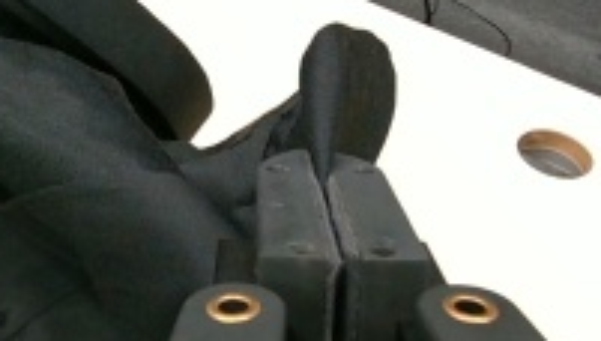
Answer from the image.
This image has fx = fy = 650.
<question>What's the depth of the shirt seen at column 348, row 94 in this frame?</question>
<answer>~0.163 meters</answer>
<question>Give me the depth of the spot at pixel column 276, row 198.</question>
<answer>~0.100 meters</answer>
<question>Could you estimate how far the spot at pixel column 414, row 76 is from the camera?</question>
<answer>~0.507 meters</answer>
